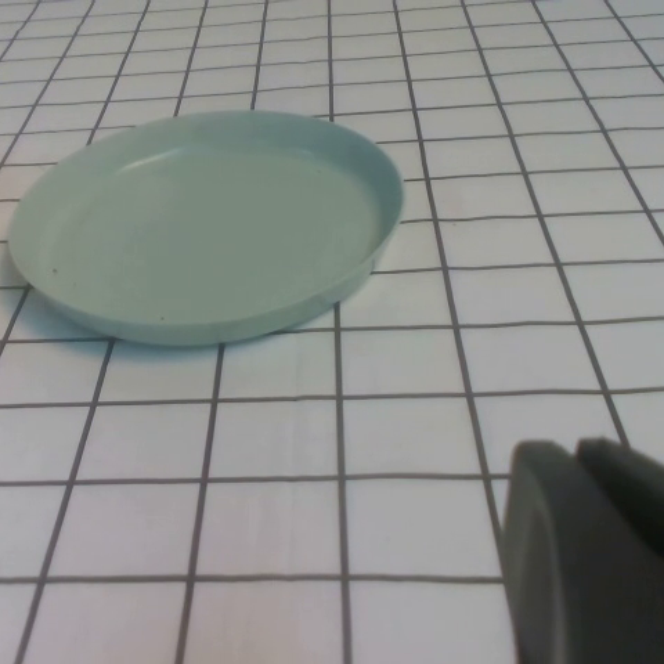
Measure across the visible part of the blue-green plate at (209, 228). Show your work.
Actual size ≈ 18.4 cm
Opposite edges: (8, 245), (400, 213)
Size in the image = √((400 - 8)² + (245 - 213)²) = 393 px
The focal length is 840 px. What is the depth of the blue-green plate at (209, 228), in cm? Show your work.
Distance = focal length × actual size / size in the image = 840 × 18.4 / 393 = 39.3 cm
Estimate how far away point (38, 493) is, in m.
0.301
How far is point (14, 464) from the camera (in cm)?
31.2
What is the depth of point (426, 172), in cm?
44.9
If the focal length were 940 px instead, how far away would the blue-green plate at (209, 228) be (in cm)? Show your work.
Distance = focal length × actual size / size in the image = 940 × 18.4 / 393 = 44.0 cm
